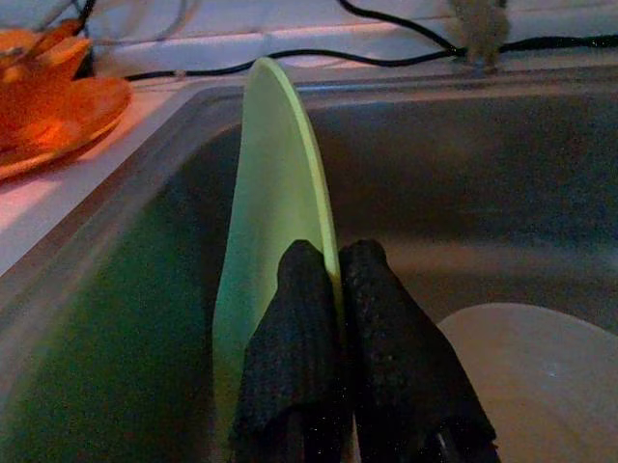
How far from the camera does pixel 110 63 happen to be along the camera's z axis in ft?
1.382

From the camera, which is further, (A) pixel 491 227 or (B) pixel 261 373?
(A) pixel 491 227

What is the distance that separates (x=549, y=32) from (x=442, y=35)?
0.104 meters

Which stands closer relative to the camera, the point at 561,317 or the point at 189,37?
the point at 561,317

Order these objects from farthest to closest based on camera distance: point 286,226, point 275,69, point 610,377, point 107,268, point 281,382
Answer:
point 610,377 → point 107,268 → point 286,226 → point 275,69 → point 281,382

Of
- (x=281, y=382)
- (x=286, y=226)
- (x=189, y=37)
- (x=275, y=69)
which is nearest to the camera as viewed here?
(x=281, y=382)

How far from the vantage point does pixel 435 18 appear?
1.181 ft

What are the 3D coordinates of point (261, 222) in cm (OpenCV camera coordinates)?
(-2.2, -0.2, 19.0)

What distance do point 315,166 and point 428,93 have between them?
0.267 m

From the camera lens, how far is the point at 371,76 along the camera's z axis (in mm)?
368

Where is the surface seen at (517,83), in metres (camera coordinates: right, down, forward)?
(0.175, -0.119, 0.322)

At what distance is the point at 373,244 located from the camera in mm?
90

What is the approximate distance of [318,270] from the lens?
0.081m

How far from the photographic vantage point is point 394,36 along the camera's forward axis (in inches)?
14.55

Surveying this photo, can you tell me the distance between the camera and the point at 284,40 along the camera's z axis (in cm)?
39.6

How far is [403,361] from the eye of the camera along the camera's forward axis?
0.061 meters

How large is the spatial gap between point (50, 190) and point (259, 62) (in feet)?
0.568

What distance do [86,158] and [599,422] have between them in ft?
1.278

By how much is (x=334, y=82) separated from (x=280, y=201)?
0.226m

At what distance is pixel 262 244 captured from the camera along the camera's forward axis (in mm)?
191

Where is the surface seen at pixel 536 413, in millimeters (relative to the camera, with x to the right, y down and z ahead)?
(163, 132, 273)

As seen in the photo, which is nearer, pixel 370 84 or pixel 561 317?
pixel 561 317

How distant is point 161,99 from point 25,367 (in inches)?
11.23
